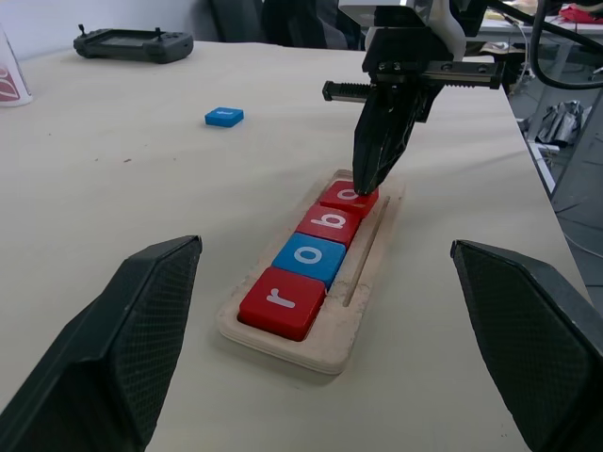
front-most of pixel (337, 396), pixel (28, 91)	pixel (337, 396)
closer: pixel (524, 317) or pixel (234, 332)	pixel (524, 317)
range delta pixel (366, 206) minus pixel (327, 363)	7.8 cm
